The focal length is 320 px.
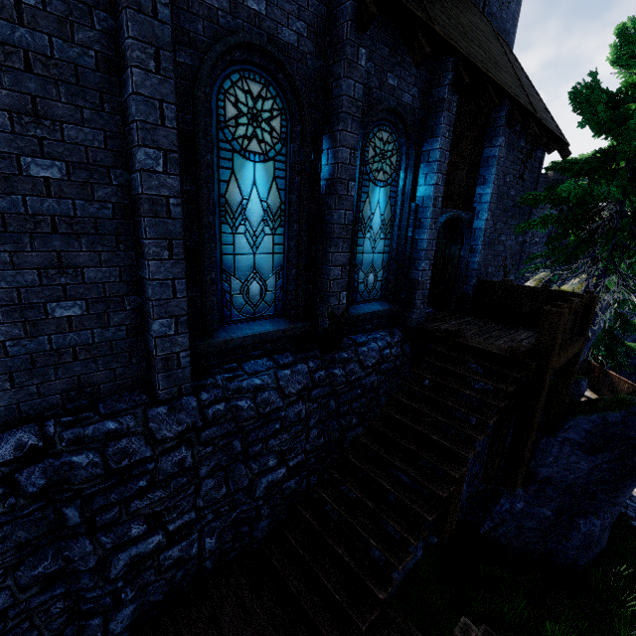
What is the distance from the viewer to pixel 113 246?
3846 mm

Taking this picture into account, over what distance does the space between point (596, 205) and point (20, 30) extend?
1318 cm

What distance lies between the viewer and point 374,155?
640 cm

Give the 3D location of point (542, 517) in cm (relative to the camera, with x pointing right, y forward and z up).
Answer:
(652, 926, -580)

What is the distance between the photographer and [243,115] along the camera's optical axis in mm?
4547

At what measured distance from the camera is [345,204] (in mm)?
5535

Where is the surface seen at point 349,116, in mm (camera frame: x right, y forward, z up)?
(506, 5141, 3253)

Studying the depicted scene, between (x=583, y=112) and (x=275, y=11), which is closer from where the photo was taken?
(x=275, y=11)

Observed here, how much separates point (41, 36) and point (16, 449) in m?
4.22

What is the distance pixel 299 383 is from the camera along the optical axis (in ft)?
18.5

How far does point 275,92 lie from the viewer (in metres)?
4.77

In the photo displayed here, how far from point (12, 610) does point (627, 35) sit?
58.6 ft

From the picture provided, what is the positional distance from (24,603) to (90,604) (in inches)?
27.0

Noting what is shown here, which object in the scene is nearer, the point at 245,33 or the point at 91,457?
the point at 91,457

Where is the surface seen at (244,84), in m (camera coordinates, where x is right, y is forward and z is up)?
(-1.02, 4.46, 3.27)

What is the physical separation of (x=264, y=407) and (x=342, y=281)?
8.64ft

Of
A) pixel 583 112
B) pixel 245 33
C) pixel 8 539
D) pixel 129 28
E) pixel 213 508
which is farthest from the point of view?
pixel 583 112

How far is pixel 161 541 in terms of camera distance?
170 inches

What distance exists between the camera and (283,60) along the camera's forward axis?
4.54 m

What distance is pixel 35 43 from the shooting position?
304 centimetres

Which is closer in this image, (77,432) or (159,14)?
(159,14)

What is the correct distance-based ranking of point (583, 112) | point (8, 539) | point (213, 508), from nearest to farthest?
1. point (8, 539)
2. point (213, 508)
3. point (583, 112)

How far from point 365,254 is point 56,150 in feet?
17.2
